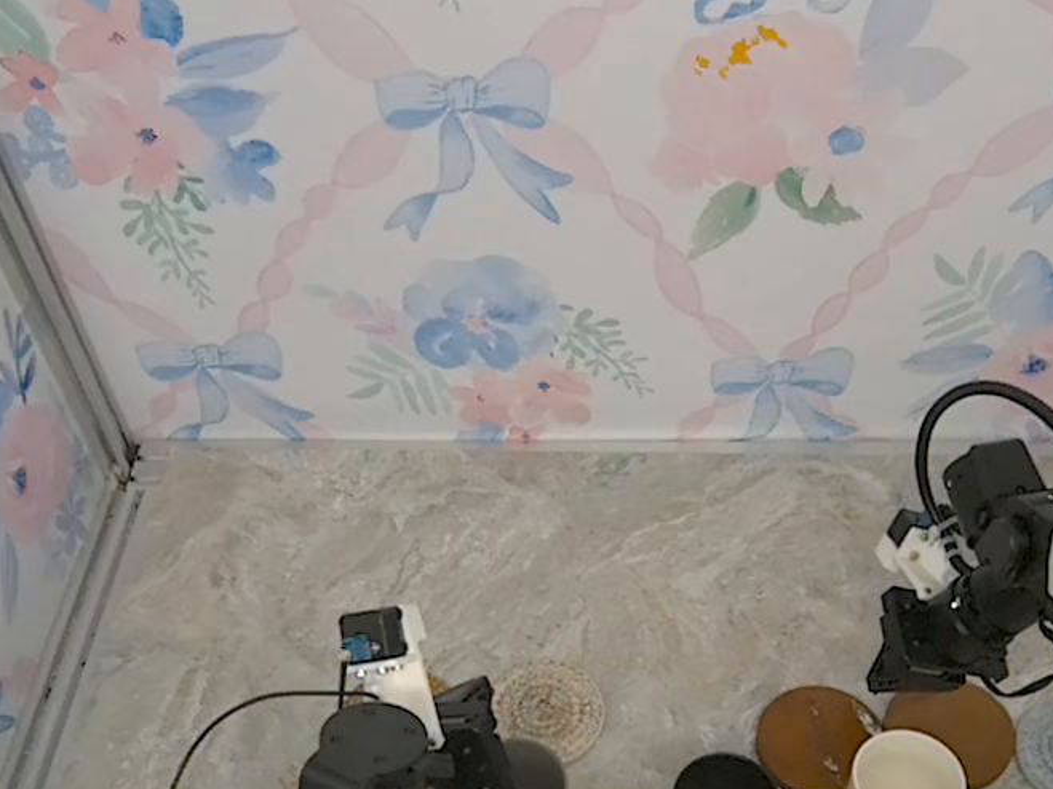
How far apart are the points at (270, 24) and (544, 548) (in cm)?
50.2
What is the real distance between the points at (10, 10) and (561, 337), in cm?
52.1
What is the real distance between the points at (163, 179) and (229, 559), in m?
0.346
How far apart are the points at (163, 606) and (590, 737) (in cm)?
42.5
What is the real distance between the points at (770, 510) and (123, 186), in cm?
65.8
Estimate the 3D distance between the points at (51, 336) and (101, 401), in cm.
9.9
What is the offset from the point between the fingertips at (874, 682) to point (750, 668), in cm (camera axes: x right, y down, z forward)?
-9.4, -0.6, 7.9
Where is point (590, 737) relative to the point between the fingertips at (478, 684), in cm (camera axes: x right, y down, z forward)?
7.3, 6.2, 18.1
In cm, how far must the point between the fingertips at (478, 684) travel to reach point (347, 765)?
22.4
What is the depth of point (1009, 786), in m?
0.993
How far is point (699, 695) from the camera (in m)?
1.048
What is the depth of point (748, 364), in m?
1.188
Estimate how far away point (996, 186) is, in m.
1.040
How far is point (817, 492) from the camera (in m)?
1.196
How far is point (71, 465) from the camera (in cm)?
119.2
